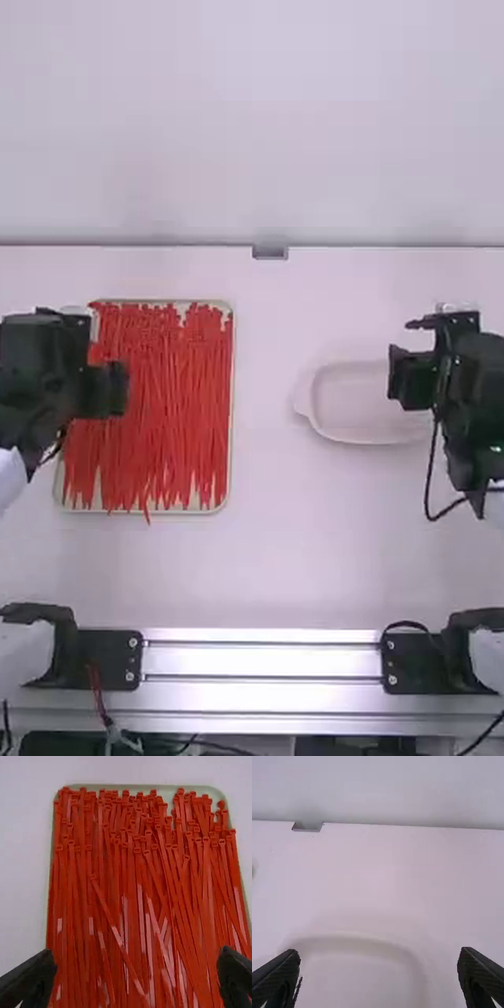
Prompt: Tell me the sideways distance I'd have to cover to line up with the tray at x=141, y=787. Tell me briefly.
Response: Something like 0.9cm right.

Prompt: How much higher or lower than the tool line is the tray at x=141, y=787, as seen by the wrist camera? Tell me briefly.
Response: It's 6.8cm up.

